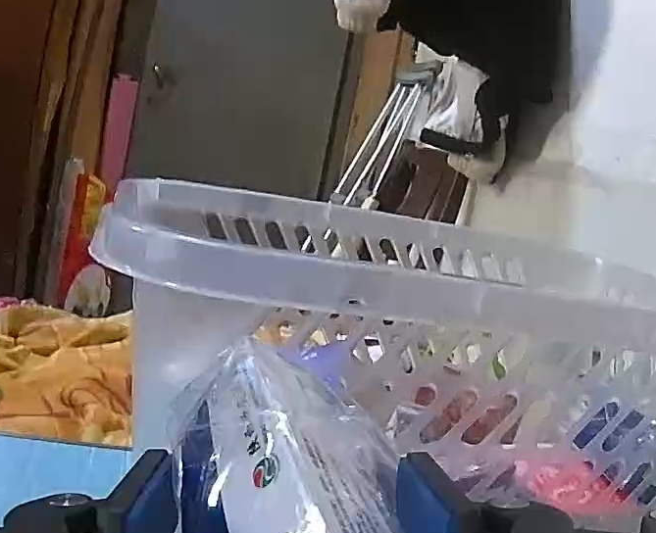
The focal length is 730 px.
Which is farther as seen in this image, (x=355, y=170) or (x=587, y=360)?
(x=355, y=170)

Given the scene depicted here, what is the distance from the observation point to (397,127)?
1.934m

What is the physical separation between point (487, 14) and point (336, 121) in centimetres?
153.8

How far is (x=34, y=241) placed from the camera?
7.965ft

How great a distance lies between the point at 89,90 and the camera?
2.530 meters

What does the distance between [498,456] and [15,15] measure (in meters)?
2.324

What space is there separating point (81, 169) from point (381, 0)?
5.202 feet

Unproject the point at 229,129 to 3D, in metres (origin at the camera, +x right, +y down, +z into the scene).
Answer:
(-0.367, -0.520, 2.725)

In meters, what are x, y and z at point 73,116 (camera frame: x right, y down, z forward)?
(-0.918, -0.555, 2.507)

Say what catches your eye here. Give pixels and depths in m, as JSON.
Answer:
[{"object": "basket", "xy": [434, 274], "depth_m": 0.227}]

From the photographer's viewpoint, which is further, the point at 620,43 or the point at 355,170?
the point at 355,170

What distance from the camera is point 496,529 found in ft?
0.346

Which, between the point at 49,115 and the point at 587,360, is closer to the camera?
the point at 587,360

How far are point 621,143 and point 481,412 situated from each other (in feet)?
3.586

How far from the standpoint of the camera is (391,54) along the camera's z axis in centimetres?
259.8

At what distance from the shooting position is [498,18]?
1.347 m

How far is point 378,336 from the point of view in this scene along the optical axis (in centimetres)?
23.2

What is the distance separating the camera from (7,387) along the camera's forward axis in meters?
0.929
